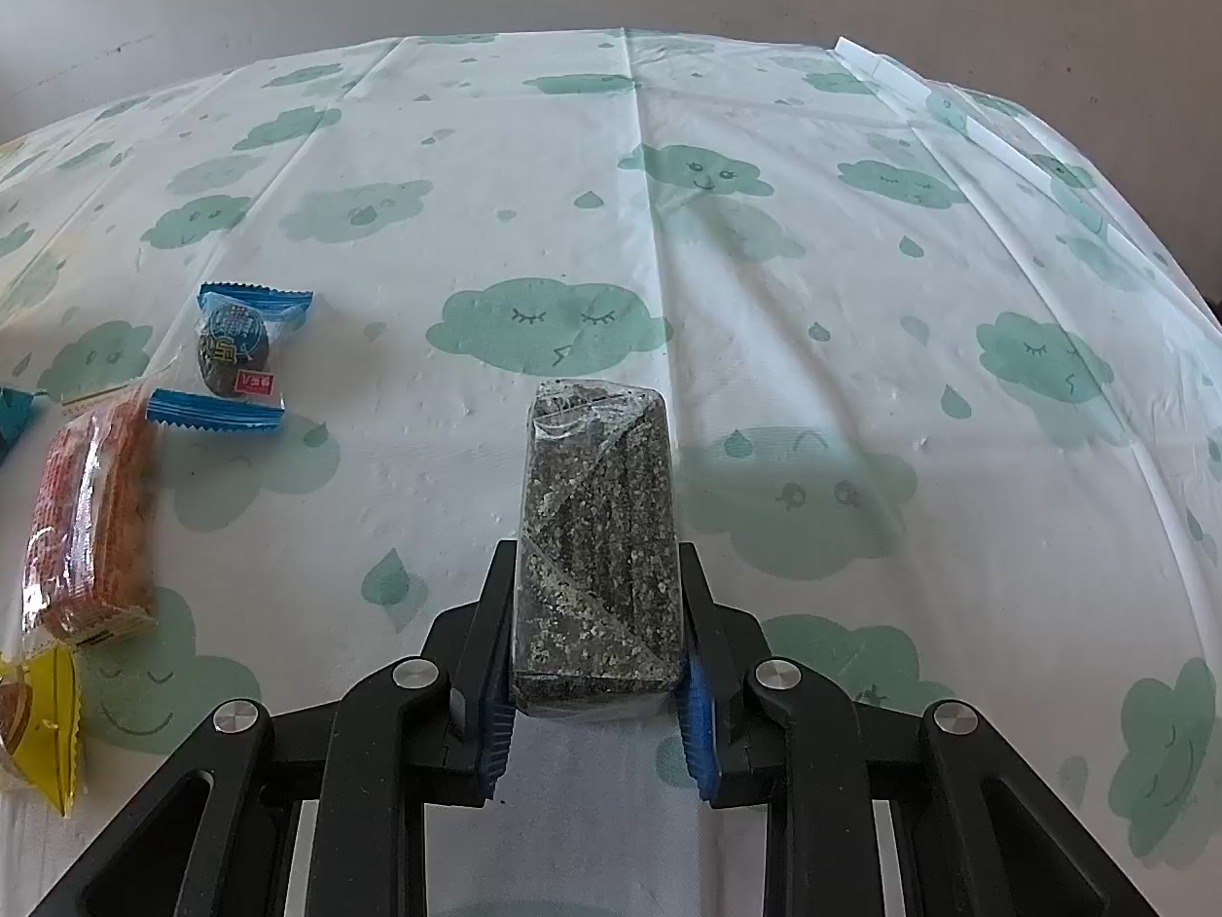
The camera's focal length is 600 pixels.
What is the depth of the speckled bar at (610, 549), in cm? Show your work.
Physical size ~ 2.6 cm
Opposite edges: (518, 547), (679, 551)
Size in the image = sqrt((679 - 518)**2 + (551 - 547)**2) = 161 px
Depth = focal length * physical size / size in the image = 600 * 2.6 / 161 = 9.7 cm
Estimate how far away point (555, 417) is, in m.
0.11
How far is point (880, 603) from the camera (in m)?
0.12
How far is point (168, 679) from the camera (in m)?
0.11
